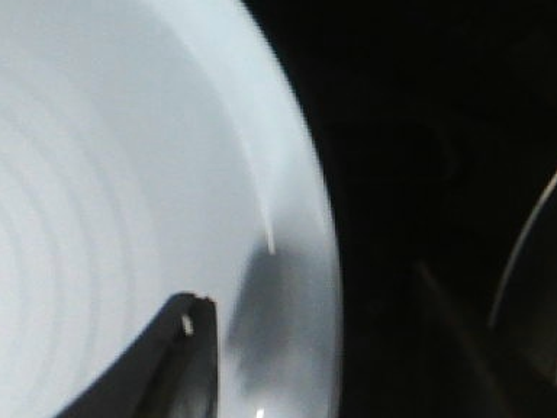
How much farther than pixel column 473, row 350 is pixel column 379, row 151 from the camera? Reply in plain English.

Pixel column 379, row 151 sits 4.7 cm further back.

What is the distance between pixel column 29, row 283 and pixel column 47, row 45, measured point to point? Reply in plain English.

It comes to 4.6 cm.

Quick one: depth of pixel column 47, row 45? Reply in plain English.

The depth is 13.5 cm.

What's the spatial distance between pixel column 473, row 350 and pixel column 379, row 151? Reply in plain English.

Around 5.5 cm.

